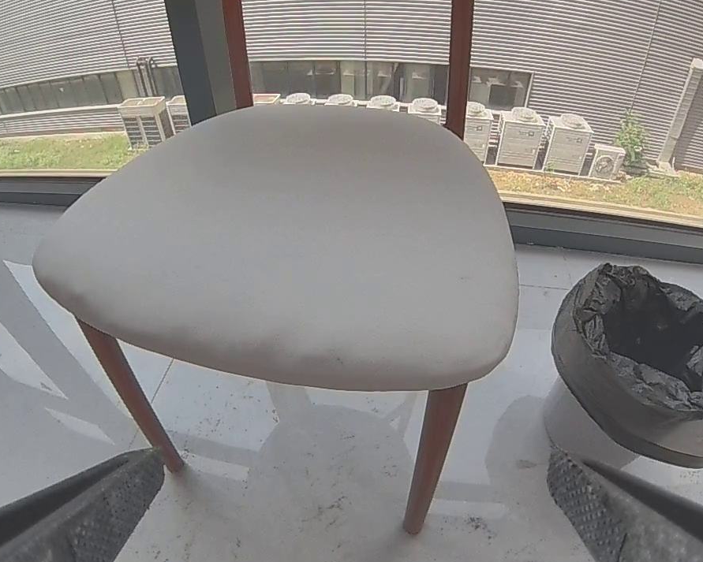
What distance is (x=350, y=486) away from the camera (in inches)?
22.56

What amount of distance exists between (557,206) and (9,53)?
1562 millimetres

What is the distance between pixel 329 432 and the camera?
63.4cm

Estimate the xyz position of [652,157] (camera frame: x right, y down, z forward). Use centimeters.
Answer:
(72.5, -28.7, 82.4)

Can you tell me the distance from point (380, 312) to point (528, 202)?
33.78 inches

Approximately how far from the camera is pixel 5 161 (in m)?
1.113

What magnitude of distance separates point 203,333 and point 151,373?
1.776 ft

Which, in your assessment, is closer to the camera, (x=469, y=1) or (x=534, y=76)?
(x=469, y=1)

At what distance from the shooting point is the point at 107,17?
75.2cm

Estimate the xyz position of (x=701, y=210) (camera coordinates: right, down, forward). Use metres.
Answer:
(0.935, -0.176, 0.882)

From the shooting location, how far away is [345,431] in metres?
0.636

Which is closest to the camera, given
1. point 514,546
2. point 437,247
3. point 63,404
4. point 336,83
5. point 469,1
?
point 437,247

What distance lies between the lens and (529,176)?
934 millimetres

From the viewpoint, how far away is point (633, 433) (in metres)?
0.449

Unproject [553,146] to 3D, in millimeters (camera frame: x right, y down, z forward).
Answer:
(472, -309, 867)

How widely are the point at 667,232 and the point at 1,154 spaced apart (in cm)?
206.8

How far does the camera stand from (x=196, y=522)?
52.7cm

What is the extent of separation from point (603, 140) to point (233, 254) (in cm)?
90.4

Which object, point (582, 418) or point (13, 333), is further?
point (13, 333)

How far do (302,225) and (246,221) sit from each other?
0.048 meters

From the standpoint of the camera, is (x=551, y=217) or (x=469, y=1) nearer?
(x=469, y=1)

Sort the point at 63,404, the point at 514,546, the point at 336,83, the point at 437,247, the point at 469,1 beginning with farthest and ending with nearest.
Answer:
the point at 336,83 > the point at 63,404 > the point at 514,546 > the point at 469,1 > the point at 437,247

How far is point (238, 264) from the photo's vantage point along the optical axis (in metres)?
0.299
